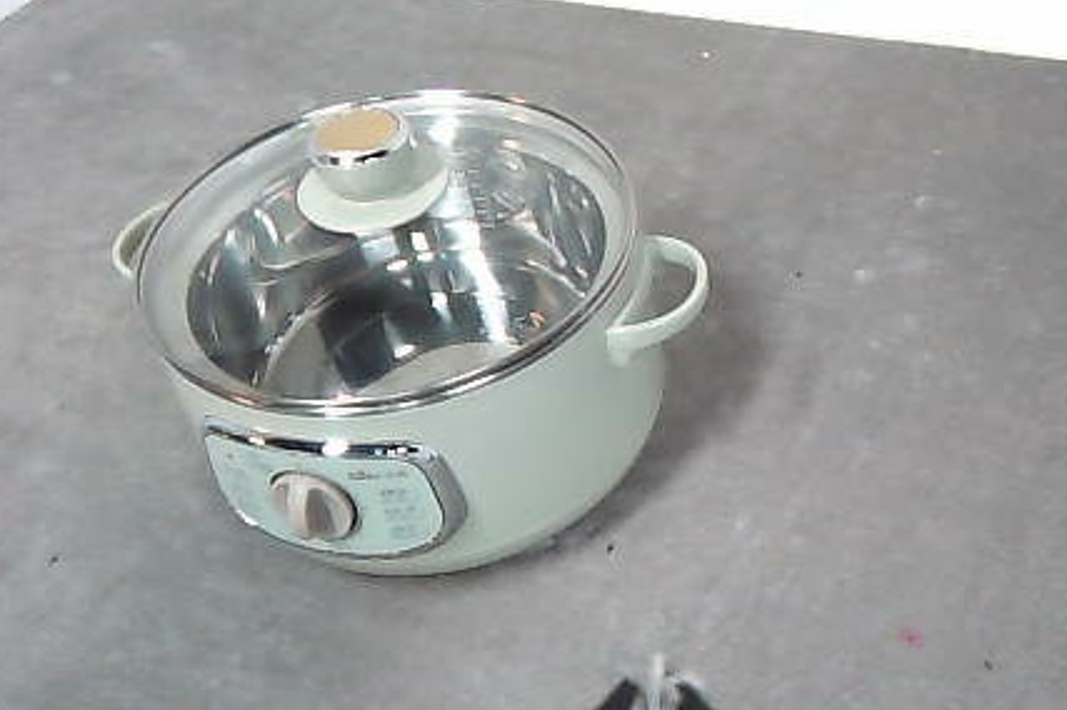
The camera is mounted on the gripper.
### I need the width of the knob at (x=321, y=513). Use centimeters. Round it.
4

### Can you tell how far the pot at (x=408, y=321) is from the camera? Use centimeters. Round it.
63

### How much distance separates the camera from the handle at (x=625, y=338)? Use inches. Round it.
20

